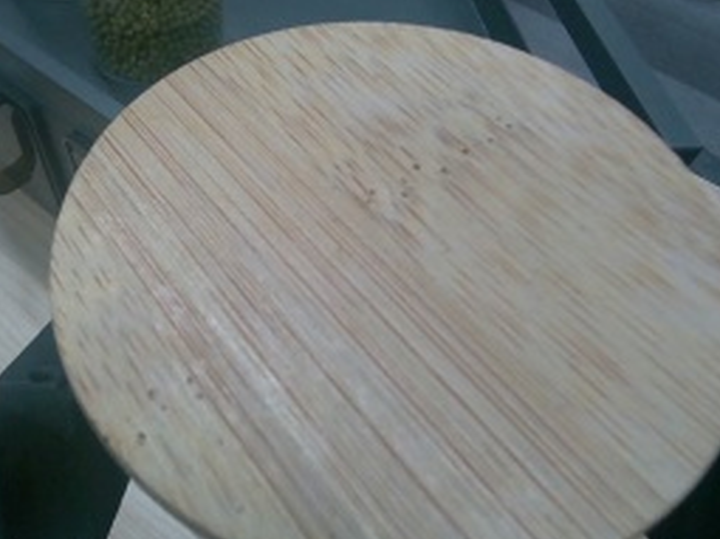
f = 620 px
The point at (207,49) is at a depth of 262 millimeters.
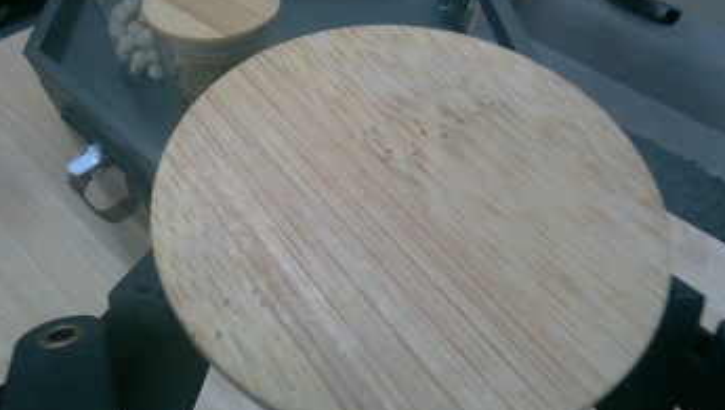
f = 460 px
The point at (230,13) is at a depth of 212 millimeters.
